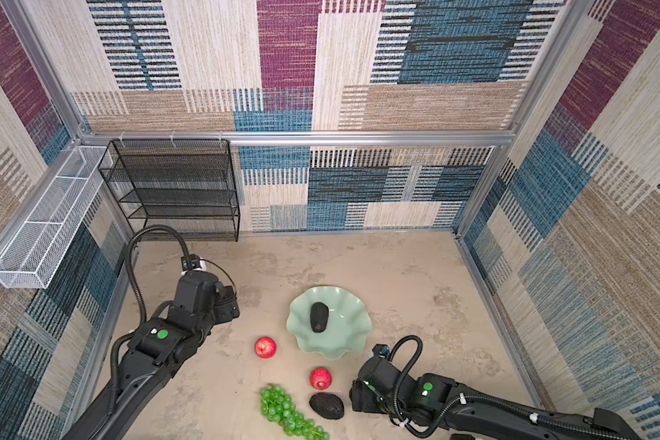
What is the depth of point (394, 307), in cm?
103.6
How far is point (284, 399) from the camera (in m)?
0.818
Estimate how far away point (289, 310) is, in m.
0.962
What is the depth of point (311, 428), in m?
0.807
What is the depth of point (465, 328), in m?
0.983
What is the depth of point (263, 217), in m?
1.226
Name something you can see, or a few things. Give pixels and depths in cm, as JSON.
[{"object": "green fake grape bunch", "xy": [277, 406], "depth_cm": 81.3}]
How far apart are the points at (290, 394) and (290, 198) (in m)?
0.630
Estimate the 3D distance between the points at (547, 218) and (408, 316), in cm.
42.8
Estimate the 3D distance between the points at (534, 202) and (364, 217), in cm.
49.8
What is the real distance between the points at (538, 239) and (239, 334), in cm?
83.7
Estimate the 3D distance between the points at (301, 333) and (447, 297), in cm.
47.6
